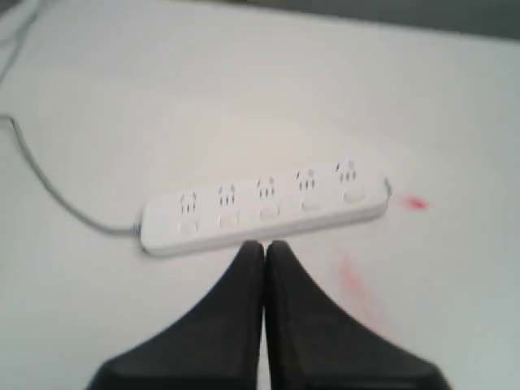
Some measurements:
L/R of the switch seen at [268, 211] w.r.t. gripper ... Right.
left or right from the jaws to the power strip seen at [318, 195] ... Right.
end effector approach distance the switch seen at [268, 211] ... 25.8 cm.
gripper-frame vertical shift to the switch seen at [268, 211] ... 9.5 cm down.
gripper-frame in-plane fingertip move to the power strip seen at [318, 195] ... 6.0 cm right and 8.0 cm down.
